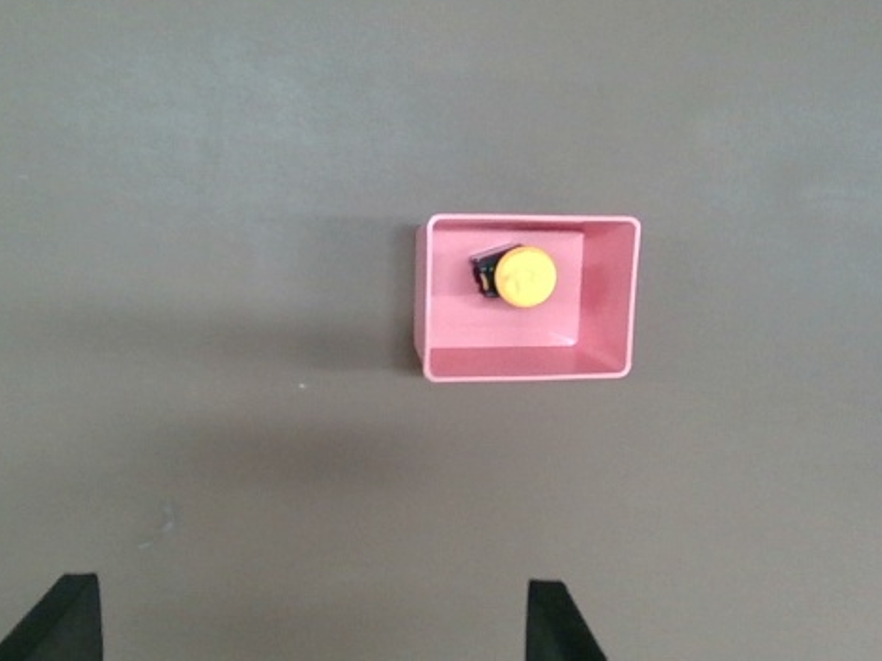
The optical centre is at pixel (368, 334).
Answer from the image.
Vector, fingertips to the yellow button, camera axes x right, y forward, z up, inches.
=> (4.4, 11.6, 3.8)
